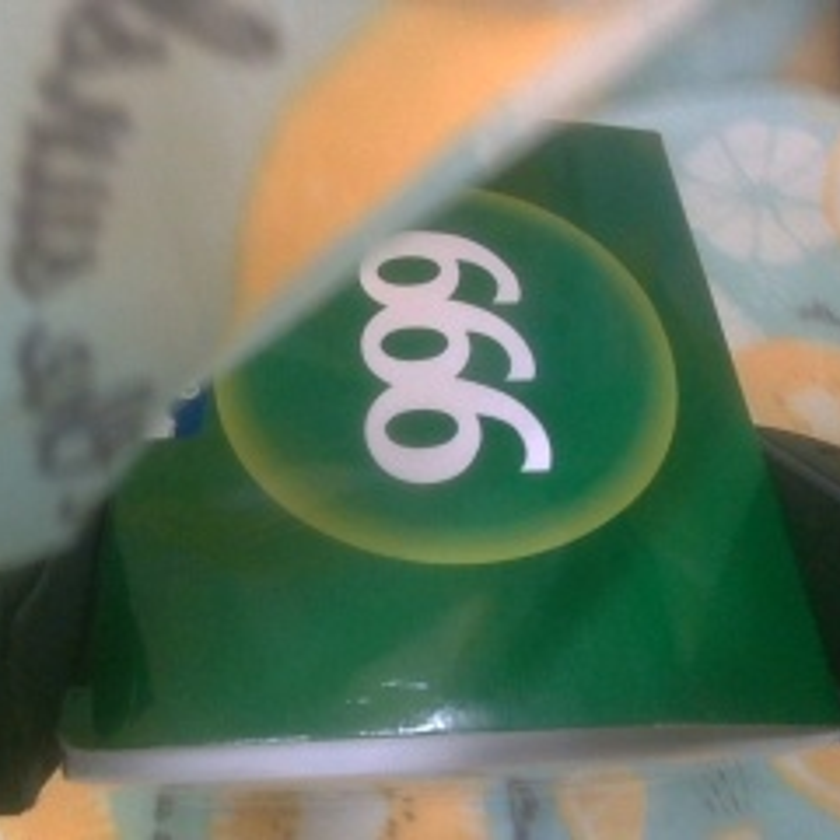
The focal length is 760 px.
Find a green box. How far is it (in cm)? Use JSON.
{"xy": [460, 526], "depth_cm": 7.8}
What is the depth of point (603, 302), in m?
0.09
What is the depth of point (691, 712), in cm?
7.1
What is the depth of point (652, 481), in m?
0.08
